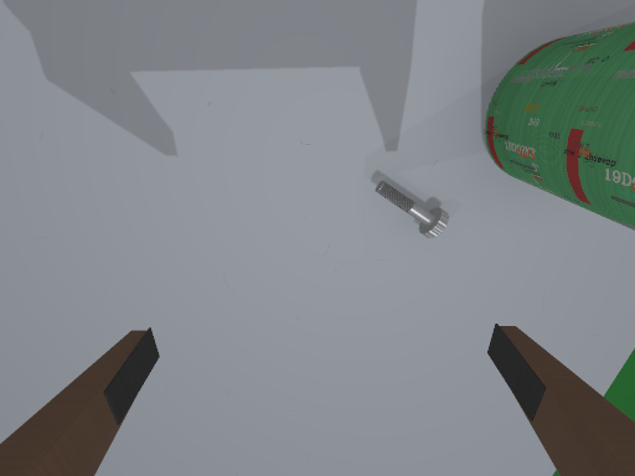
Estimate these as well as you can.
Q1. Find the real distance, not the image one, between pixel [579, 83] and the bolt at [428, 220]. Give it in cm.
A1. My estimate is 9.3 cm.

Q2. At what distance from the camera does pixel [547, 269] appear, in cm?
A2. 22.1 cm or so.

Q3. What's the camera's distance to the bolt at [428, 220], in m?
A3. Somewhere near 0.191 m.

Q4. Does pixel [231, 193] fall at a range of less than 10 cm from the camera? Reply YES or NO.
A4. NO.

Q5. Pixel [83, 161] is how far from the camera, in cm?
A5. 19.0 cm from the camera.

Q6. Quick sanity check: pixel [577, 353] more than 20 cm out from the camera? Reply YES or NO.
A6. YES.

